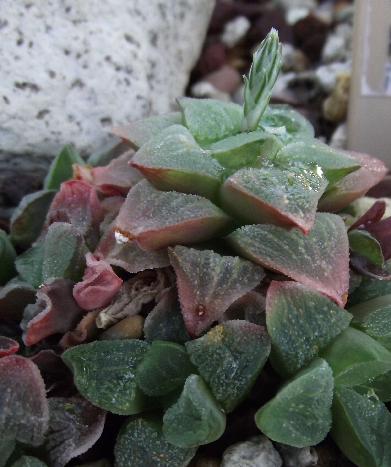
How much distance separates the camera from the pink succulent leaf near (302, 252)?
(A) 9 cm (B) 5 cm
A
